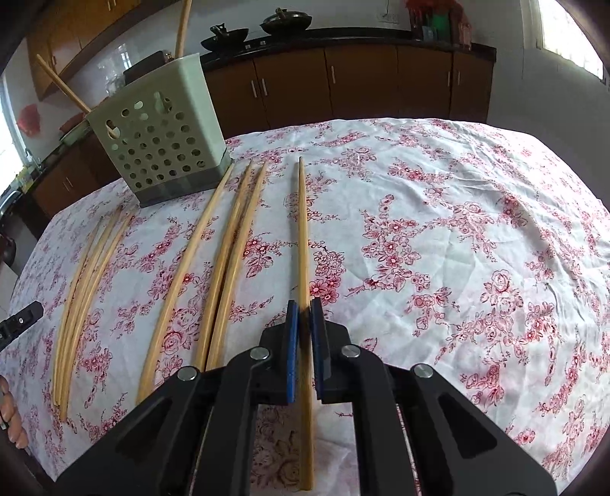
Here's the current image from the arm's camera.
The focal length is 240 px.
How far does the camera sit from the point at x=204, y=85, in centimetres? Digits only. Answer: 17.9
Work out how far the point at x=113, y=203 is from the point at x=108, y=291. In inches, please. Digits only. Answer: 7.6
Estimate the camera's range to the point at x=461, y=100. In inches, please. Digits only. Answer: 41.2
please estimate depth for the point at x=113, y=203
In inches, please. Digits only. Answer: 10.8
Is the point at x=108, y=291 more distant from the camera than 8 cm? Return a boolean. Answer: true
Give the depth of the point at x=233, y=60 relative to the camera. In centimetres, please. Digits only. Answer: 91.1
